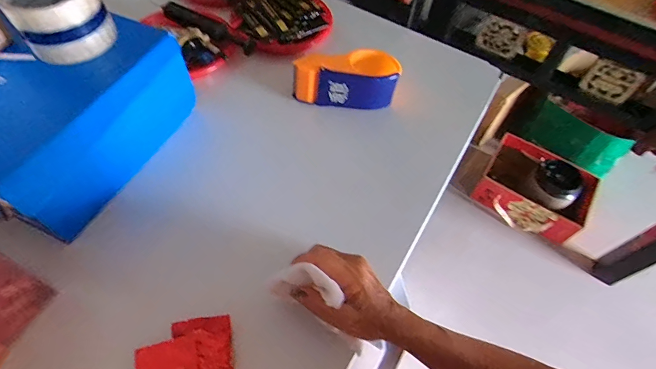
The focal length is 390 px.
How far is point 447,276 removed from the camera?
63.94 inches

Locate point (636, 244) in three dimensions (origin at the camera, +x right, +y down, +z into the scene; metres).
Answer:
(1.045, 0.201, 1.305)

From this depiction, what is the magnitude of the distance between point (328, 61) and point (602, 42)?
29.68 inches

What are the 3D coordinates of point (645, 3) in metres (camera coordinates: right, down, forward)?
(0.701, -0.400, 0.852)

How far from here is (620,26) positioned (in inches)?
32.11

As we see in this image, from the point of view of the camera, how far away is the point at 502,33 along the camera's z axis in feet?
3.36

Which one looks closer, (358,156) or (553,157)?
(358,156)

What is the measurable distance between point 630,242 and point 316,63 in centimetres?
137.2

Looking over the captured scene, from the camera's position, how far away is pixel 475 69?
0.67 m

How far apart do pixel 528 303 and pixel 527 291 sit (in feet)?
0.20

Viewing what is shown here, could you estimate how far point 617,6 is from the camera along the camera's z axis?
2.777ft

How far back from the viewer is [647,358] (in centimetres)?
146.1

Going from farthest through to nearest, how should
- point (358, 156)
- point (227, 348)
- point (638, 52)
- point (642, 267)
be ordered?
point (642, 267) > point (638, 52) > point (358, 156) > point (227, 348)

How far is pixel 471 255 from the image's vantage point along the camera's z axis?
156.7cm

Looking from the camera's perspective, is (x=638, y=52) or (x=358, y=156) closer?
(x=358, y=156)

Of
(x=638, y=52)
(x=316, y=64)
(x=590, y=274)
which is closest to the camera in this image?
(x=316, y=64)

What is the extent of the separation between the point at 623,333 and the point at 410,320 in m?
1.57

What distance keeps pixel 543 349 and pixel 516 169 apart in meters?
0.79

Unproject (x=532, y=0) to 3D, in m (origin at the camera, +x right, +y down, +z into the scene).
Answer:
(0.464, -0.417, 0.874)

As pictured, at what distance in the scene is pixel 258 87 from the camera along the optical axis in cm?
58.7

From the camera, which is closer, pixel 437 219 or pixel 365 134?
pixel 365 134

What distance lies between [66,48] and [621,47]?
1056 millimetres

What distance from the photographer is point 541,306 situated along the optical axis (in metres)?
1.57
